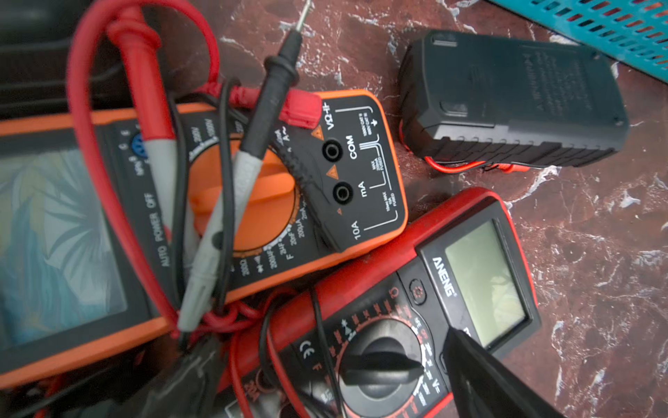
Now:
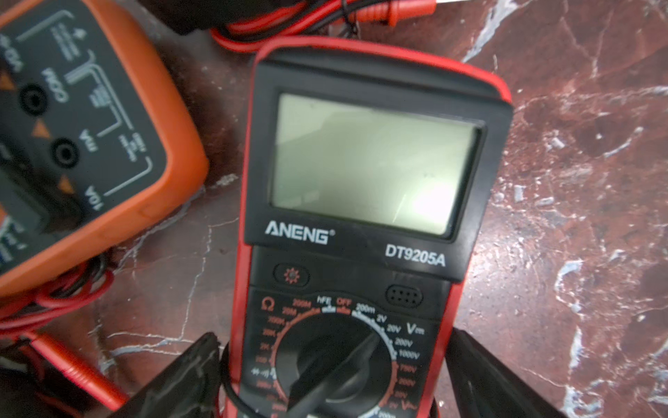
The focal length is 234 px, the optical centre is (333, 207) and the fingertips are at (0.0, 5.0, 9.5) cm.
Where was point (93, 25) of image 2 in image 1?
[381, 120]
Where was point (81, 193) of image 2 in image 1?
[349, 225]
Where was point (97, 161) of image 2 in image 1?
[365, 204]
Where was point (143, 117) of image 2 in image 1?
[397, 185]
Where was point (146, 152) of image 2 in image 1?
[396, 207]
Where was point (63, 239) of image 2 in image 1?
[325, 256]
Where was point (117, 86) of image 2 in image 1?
[387, 161]
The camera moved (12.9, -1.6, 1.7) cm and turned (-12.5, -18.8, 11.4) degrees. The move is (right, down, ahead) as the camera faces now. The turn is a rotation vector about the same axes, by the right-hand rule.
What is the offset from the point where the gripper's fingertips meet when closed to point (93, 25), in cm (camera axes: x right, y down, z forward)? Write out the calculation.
In image 1: (381, 120)
Lens distortion: small
Without the rotation = (381, 120) rotated by (12.5, 18.8, -11.4) degrees = (452, 19)
Disparity in x = 452 - 93 = 359 px
Pixels from centre = 452 - 333 = 119 px
Depth = (focal length * move right - pixels from centre * move ahead) / disparity = (234 * 12.9 - 119 * 1.7) / 359 = (3018.6 - 202.3) / 359 = 2816.3 / 359 = 7.8 cm
Right of the camera ~ -8.0 cm
Down from the camera ~ -5.8 cm
From the fingertips = (right, down, depth) - fingertips = (-8.0, -5.8, 7.8) - (0.0, 5.0, 9.5) = (-8.0, -10.8, -1.7) cm
Between the fingers? no
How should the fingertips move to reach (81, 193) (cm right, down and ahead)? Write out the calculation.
In image 1: (349, 225)
Lens distortion: small
Without the rotation = (349, 225) rotated by (12.5, 18.8, -11.4) degrees = (430, 161)
Disparity in x = 430 - 81 = 349 px
Pixels from centre = 430 - 333 = 97 px
Depth = (focal length * move right - pixels from centre * move ahead) / disparity = (234 * 12.9 - 97 * 1.7) / 349 = (3018.6 - 164.9) / 349 = 2853.7 / 349 = 8.2 cm
Right of the camera = (x - centre x) * depth / focal length = (81 - 333) * 8.2 / 234 = -8.8 cm
Down from the camera = (y - centre y) * depth / focal length = (193 - 207) * 8.2 / 234 = -0.5 cm
From the fingertips = (right, down, depth) - fingertips = (-8.8, -0.5, 8.2) - (0.0, 5.0, 9.5) = (-8.8, -5.5, -1.3) cm
Between the fingers? no
